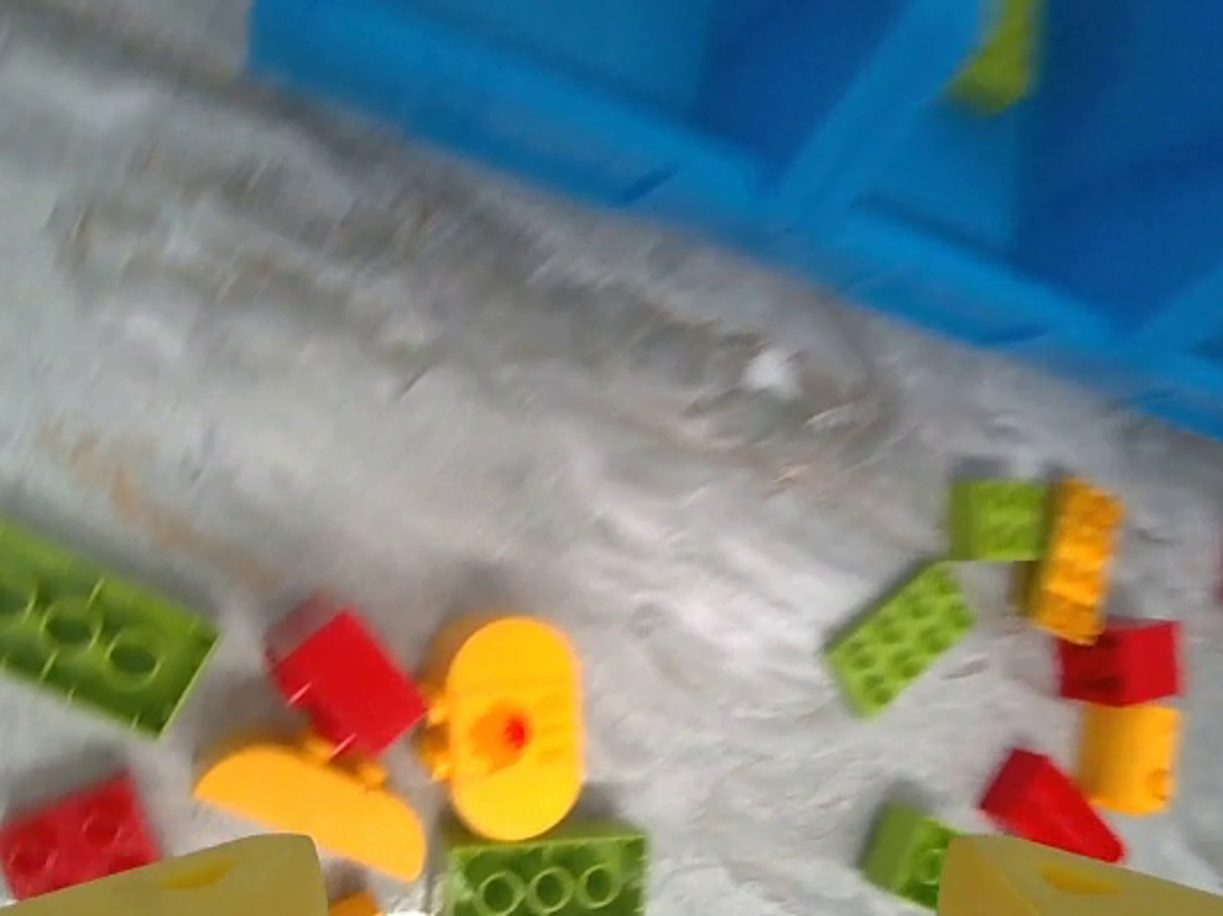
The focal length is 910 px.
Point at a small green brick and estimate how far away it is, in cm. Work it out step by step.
Pixel: (3, 598)
Endpoints: (34, 682), (91, 561)
Size in the image = sqrt((91 - 34)^2 + (682 - 561)^2) = 134 px
Physical size: about 3.3 cm
Depth = focal length * physical size / size in the image = 910 * 3.3 / 134 = 22.4 cm
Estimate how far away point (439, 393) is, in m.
0.279
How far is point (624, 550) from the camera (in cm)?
30.5
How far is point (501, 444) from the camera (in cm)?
28.7
